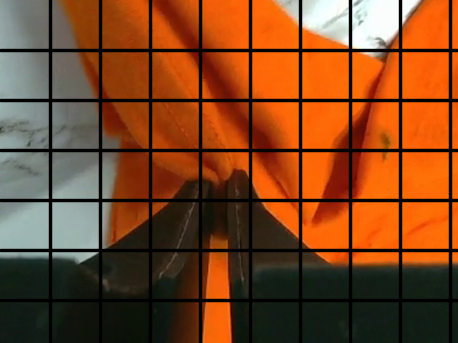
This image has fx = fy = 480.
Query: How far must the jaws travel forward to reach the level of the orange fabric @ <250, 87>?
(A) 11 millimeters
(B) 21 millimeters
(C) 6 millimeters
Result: (B)
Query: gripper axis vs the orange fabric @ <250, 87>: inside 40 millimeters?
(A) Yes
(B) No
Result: (A)
